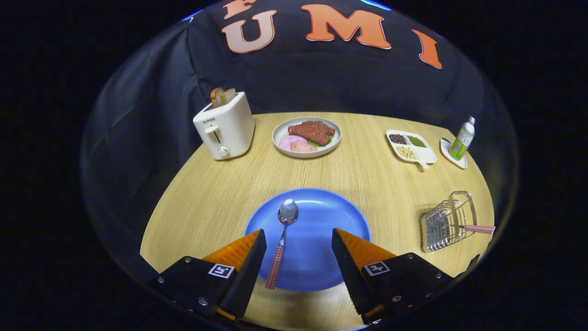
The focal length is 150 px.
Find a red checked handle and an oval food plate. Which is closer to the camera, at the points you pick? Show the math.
Red checked handle: at (276, 263), depth ~ 17.6 cm
Oval food plate: at (280, 134), depth ~ 46.7 cm
Comparison: 17.6 < 46.7
Closer: red checked handle
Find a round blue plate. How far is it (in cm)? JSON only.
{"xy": [309, 271], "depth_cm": 18.8}
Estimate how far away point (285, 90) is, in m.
0.599
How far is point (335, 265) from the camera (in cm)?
18.8
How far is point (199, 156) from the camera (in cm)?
46.9
